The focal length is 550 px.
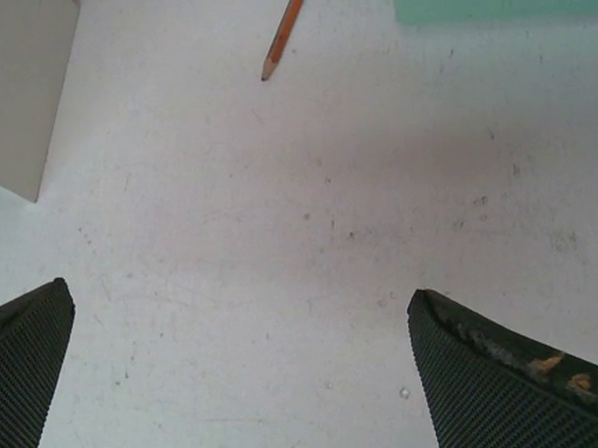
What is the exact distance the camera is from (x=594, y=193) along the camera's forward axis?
10.06 inches

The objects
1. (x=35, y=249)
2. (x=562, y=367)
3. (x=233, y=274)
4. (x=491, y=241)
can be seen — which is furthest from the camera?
(x=35, y=249)

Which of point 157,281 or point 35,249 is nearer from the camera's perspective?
point 157,281

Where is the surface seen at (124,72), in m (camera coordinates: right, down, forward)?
(-0.113, -0.098, 0.344)

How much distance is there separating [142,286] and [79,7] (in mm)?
214

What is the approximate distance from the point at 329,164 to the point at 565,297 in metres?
0.126

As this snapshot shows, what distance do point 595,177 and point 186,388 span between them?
217 millimetres

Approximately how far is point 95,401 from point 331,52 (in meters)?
0.232

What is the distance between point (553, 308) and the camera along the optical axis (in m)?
0.245

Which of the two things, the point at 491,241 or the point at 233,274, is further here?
the point at 233,274

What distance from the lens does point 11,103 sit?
307 mm

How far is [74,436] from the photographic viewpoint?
27.7cm

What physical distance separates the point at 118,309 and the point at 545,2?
26.6 centimetres

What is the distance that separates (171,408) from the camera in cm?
27.0

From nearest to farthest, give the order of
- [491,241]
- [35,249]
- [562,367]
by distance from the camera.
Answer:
[562,367], [491,241], [35,249]

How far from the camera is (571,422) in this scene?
0.080m

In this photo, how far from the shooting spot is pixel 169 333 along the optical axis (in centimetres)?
28.2

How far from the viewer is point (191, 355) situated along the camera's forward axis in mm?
276

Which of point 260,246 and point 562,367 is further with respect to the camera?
point 260,246

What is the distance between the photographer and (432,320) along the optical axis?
0.137 meters

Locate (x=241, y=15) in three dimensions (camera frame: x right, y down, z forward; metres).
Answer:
(-0.036, -0.128, 0.334)

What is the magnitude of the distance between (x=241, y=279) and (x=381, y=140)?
102 millimetres

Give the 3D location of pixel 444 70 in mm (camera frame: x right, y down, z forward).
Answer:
(75, -79, 291)
